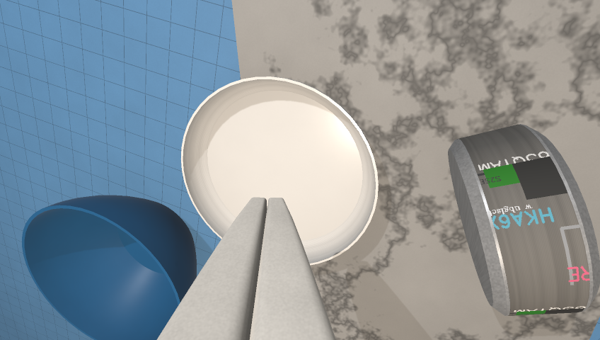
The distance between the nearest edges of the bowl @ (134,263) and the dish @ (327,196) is 22 millimeters.
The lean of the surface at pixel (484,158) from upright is 20 degrees.
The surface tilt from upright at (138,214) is 17 degrees.
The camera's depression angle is 62 degrees.
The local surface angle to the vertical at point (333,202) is 90 degrees.
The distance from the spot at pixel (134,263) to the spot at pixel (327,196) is 206 millimeters.
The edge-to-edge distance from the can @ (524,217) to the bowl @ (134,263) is 179 millimeters.
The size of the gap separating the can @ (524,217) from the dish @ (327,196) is 38 millimeters.
